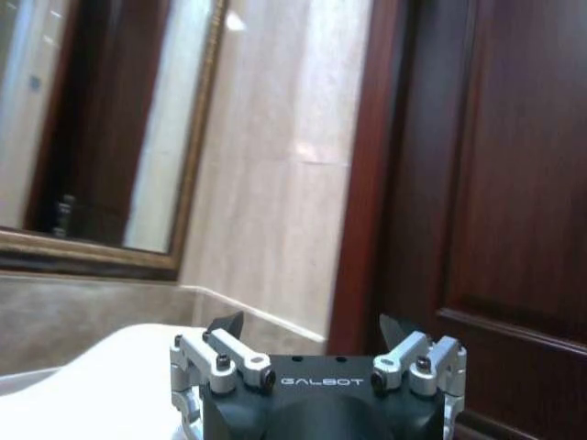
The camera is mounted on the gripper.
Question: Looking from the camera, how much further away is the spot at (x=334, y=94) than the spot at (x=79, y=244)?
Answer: ~18.6 cm.

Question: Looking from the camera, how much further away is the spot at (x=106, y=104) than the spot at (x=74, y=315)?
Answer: ~75.9 cm.

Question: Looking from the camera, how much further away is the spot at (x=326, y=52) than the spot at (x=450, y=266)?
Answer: ~12.7 cm.

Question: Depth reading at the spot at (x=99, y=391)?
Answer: ~41.7 cm.

